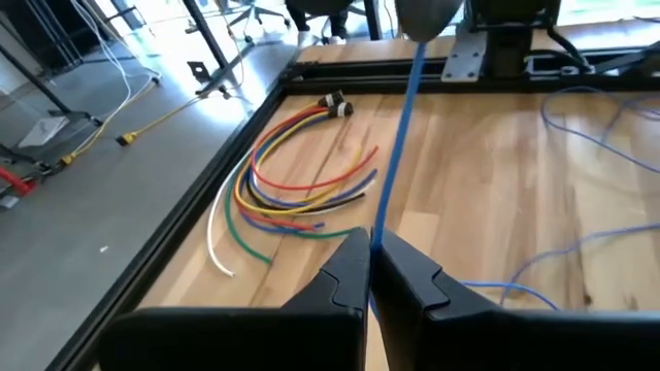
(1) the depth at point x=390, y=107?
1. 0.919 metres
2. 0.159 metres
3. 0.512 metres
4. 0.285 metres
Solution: 3
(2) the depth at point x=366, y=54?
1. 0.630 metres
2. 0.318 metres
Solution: 1
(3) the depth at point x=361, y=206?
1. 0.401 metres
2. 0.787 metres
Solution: 1
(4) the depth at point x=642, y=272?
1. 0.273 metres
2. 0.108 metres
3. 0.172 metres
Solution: 1
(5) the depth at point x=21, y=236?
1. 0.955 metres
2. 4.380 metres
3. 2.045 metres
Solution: 3
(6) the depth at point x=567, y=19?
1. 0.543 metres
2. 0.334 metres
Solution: 1
